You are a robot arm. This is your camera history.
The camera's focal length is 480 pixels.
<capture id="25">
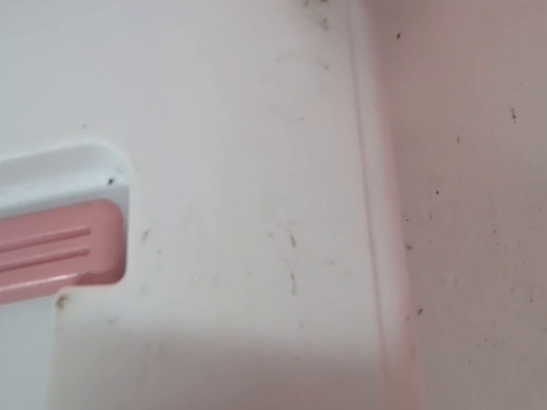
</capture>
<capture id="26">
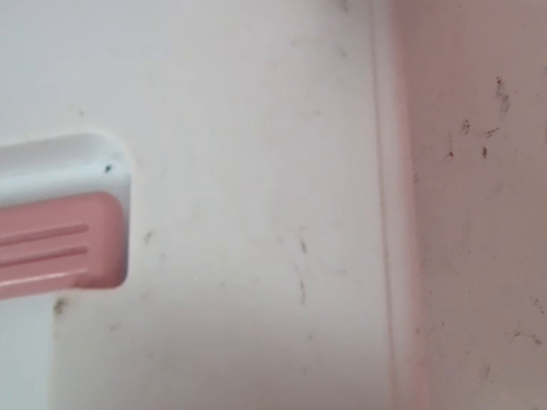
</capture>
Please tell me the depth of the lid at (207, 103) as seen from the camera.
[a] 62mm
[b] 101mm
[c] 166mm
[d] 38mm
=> [b]
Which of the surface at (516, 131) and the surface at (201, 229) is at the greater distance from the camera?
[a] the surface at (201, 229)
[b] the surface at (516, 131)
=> [b]
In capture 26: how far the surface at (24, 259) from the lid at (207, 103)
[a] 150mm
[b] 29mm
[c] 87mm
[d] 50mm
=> [d]
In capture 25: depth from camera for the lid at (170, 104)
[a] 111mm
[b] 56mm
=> [a]
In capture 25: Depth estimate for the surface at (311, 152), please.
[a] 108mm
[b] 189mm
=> [a]
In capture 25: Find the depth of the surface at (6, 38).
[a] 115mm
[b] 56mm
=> [a]
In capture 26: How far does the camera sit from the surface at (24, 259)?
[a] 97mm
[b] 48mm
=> [a]
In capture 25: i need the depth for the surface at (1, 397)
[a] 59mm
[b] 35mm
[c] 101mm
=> [c]
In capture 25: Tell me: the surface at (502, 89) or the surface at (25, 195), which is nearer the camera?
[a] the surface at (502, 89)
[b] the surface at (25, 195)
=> [b]
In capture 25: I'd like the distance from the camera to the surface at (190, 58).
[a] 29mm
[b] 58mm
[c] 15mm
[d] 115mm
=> [d]
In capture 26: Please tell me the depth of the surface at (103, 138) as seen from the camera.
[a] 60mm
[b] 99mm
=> [b]
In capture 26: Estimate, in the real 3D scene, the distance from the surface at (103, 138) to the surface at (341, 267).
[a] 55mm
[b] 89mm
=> [a]
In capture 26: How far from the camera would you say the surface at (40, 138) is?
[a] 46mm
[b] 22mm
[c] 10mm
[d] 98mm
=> [d]
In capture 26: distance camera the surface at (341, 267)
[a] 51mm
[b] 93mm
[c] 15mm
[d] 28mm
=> [b]
